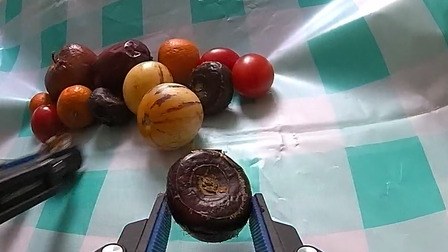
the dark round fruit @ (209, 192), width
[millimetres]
36
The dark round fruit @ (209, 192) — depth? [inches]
4.4
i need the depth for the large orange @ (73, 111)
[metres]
0.227
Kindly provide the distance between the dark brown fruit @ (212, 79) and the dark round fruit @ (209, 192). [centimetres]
11.1
